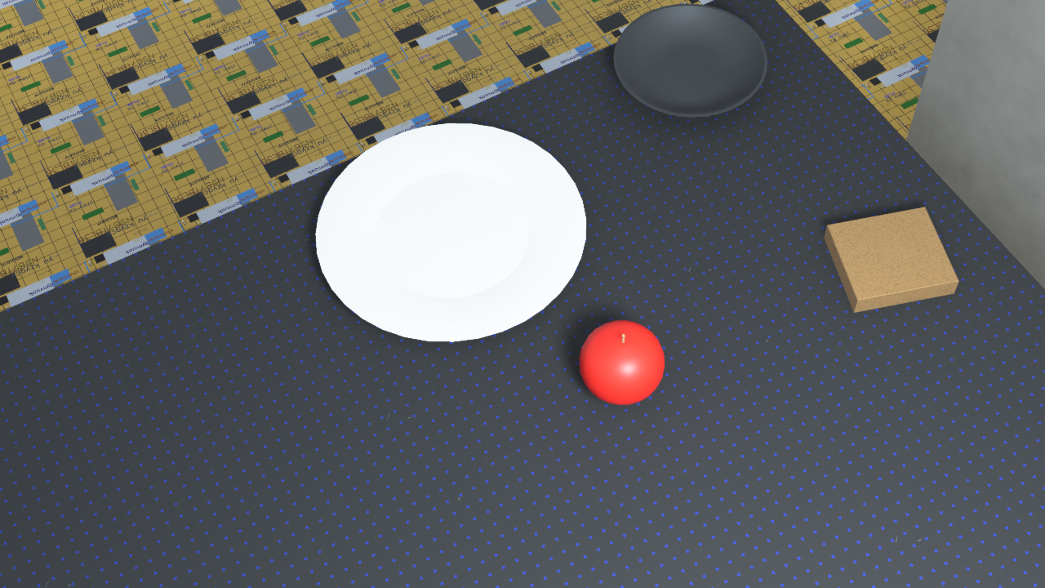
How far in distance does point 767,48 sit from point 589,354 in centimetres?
44.9

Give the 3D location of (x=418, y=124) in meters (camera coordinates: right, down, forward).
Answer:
(-0.181, -0.295, 2.506)

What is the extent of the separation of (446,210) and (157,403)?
323 millimetres

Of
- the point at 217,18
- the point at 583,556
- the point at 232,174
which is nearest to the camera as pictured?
the point at 583,556

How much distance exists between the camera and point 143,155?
2485 millimetres

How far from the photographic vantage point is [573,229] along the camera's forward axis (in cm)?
135.0

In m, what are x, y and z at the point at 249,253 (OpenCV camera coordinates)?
(-0.258, -0.038, 1.361)

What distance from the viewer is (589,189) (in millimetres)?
1392

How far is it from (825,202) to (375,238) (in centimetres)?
43.0

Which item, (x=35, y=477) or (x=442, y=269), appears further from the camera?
(x=442, y=269)

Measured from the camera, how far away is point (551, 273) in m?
1.323

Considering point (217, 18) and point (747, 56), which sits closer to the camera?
point (747, 56)

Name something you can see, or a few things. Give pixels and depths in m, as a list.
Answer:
- bowl (690, 60): 1.476 m

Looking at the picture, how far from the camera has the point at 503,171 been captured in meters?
1.397

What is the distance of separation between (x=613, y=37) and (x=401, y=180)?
129.2 cm

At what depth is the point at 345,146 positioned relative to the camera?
2.483 m

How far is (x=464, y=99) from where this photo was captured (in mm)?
2536

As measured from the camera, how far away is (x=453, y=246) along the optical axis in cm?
135.4
